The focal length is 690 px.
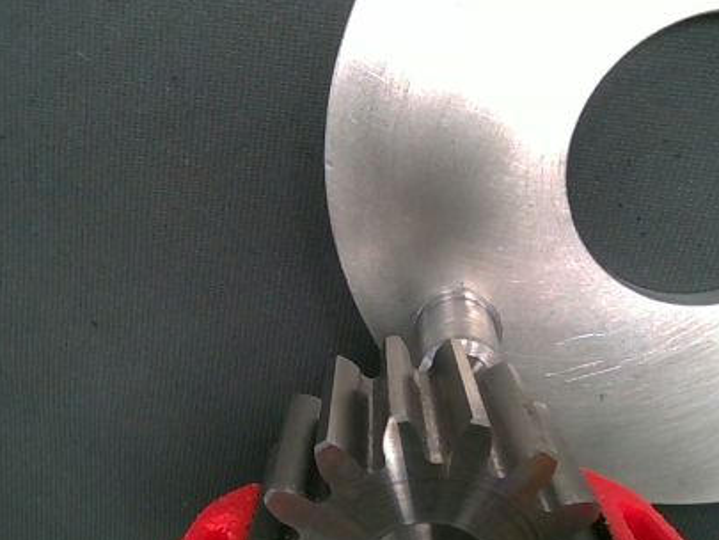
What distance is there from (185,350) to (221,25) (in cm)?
6.6

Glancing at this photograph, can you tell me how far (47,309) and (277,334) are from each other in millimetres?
52

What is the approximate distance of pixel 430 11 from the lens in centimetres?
11.9

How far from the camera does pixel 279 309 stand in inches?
5.65

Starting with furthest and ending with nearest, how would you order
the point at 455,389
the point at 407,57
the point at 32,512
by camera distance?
the point at 32,512
the point at 407,57
the point at 455,389

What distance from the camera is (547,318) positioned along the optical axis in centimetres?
13.0

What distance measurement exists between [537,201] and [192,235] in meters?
0.068

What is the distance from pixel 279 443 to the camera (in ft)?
0.275

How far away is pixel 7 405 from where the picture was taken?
158mm

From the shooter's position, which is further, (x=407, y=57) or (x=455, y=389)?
(x=407, y=57)

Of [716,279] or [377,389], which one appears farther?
[716,279]

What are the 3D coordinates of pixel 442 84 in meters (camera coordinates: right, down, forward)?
(0.014, -0.032, 0.122)

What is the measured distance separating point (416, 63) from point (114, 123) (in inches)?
2.39

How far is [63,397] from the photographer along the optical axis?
155 millimetres

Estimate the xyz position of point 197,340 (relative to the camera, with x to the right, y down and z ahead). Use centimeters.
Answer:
(-3.5, 1.5, 14.8)

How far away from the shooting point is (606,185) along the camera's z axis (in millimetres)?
130

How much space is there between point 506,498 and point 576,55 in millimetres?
79

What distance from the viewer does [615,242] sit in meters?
0.132

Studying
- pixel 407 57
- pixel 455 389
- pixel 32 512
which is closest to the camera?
pixel 455 389

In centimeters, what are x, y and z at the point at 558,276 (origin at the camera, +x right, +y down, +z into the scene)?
(3.7, 0.1, 12.8)

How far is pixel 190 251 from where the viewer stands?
5.62 inches

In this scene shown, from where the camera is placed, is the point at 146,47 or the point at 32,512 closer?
the point at 146,47
